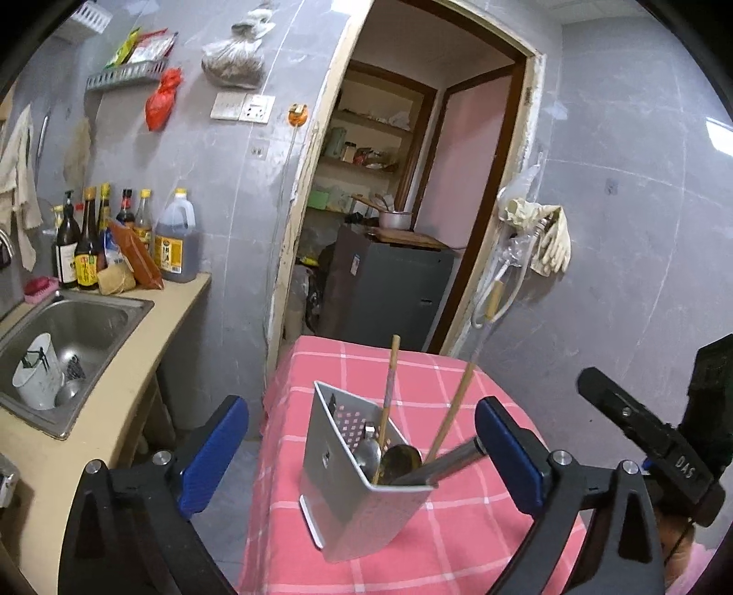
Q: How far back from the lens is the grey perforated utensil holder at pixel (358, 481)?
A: 6.1 in
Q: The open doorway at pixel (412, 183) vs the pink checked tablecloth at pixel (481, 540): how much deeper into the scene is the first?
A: 65.3 in
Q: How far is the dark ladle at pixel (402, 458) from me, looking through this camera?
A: 8.7 in
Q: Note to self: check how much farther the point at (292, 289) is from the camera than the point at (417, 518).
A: 58.3 in
